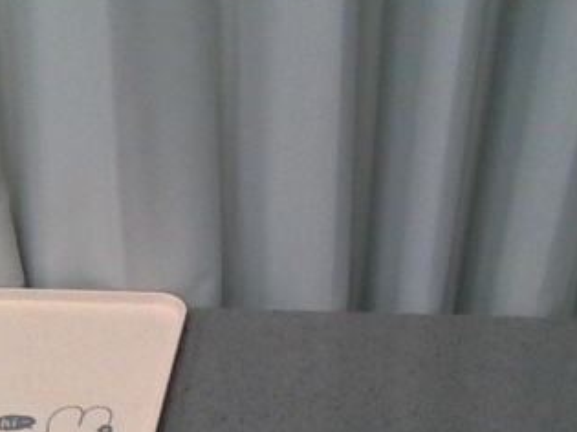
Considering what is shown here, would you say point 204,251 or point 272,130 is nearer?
point 272,130

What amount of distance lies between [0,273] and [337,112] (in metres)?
0.351

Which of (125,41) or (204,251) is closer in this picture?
(125,41)

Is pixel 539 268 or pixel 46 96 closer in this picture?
pixel 46 96

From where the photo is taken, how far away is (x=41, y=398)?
55.7cm

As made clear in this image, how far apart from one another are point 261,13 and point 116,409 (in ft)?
1.088

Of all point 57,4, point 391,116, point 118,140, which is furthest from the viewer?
point 391,116

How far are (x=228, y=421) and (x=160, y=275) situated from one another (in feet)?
0.636

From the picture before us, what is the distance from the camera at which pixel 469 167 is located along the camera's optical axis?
67.0 cm

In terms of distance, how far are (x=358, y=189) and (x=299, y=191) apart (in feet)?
0.181

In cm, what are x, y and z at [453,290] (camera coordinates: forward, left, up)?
(71.7, -15.9, -7.3)

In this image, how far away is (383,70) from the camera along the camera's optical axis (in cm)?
64.6

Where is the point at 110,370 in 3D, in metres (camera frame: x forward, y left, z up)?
(0.595, 0.149, -0.129)

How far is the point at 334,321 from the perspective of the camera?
0.692 m

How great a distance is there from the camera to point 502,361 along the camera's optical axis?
632mm

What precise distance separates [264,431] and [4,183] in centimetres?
33.1

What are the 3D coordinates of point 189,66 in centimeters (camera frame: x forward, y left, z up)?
(61.1, 8.2, 12.1)

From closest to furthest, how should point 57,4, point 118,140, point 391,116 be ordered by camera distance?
1. point 57,4
2. point 118,140
3. point 391,116

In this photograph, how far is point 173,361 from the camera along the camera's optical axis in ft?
1.981

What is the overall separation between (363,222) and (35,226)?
30.5 cm

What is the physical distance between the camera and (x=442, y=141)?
0.643 meters

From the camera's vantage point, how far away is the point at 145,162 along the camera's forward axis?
634 millimetres

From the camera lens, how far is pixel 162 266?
0.685m
